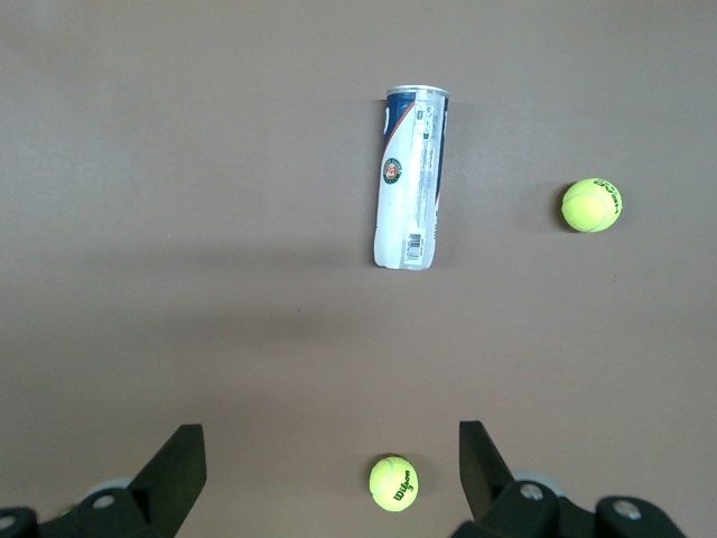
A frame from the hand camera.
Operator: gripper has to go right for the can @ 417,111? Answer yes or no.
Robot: Yes.
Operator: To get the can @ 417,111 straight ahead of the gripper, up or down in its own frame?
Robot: Up.
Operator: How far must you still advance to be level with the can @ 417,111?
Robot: Approximately 344mm.
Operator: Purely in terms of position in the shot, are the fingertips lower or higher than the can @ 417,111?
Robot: Lower.
